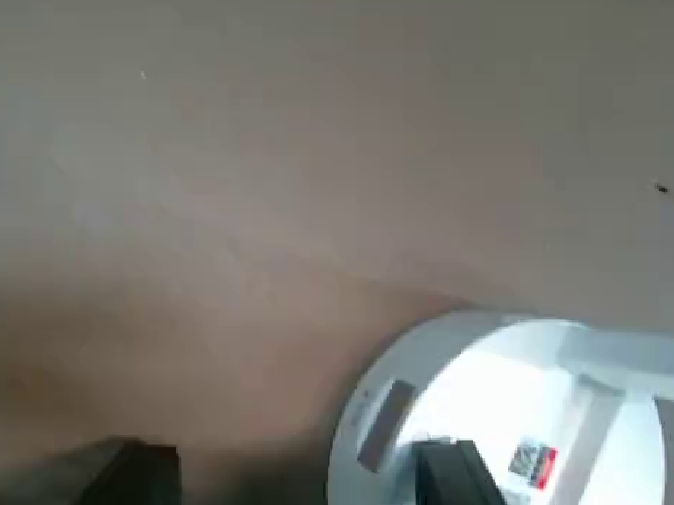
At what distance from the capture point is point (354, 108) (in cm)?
18.9

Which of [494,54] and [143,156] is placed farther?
[494,54]

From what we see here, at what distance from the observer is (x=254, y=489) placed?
175mm

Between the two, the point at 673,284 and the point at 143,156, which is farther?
the point at 673,284

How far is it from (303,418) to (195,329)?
0.046 m

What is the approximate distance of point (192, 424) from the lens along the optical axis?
0.550 ft

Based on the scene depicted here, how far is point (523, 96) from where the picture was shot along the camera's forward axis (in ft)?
0.713

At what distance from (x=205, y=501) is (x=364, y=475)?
0.164 ft

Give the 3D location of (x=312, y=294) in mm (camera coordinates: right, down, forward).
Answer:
(-8, 14, 183)

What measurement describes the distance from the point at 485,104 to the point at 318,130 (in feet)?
0.223

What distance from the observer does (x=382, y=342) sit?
0.633 ft

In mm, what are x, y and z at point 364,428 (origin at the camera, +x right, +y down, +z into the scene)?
(9, 54, 171)

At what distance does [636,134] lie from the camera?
241mm

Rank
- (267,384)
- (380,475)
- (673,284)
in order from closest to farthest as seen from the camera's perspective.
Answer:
(380,475) < (267,384) < (673,284)

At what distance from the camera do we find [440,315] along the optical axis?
0.662 ft

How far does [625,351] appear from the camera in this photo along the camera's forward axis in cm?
15.9

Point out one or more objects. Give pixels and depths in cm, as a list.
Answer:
- small label (533, 463): 18.0 cm

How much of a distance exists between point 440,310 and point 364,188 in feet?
0.171
